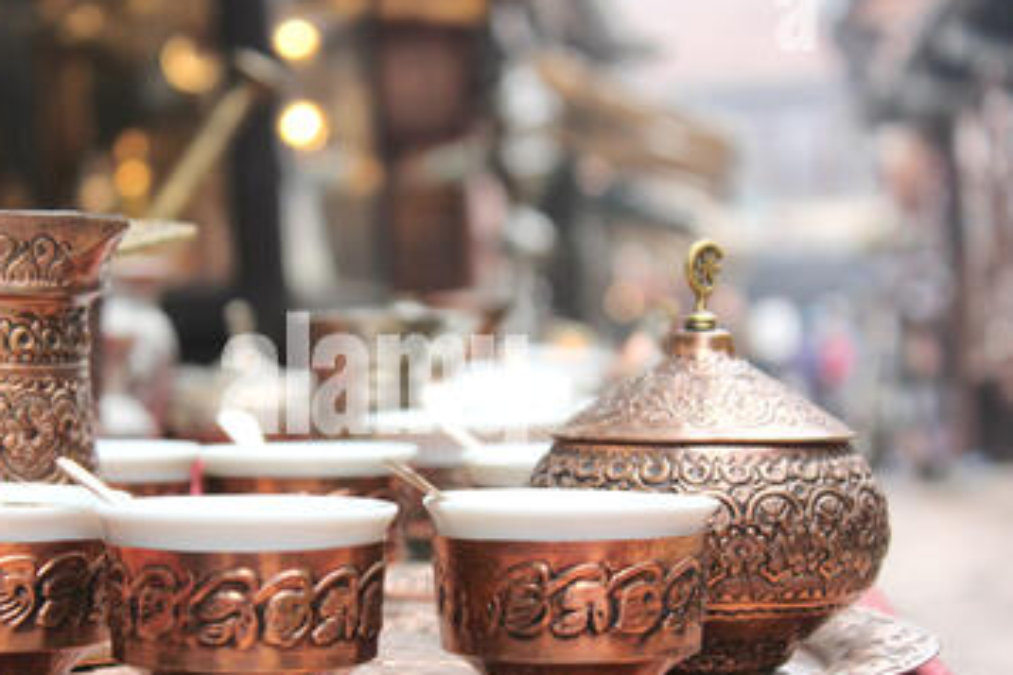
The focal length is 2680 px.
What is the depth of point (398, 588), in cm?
86.2
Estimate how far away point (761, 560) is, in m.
0.655
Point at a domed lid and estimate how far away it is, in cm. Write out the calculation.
Position in the image: (702, 389)
Edges: (566, 424), (852, 432)
Apparent span = √((852 − 566)² + (432 − 424)²) = 286 px
Real span ≈ 7.3 cm
Depth = focal length × real span / apparent span = 2680 × 7.3 / 286 = 68.4 cm
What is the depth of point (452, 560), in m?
0.606
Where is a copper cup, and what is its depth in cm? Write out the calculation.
Position in the image: (245, 597)
Edges: (109, 602), (381, 591)
Apparent span = √((381 − 109)² + (602 − 591)²) = 272 px
Real span ≈ 6.0 cm
Depth = focal length × real span / apparent span = 2680 × 6.0 / 272 = 59.1 cm
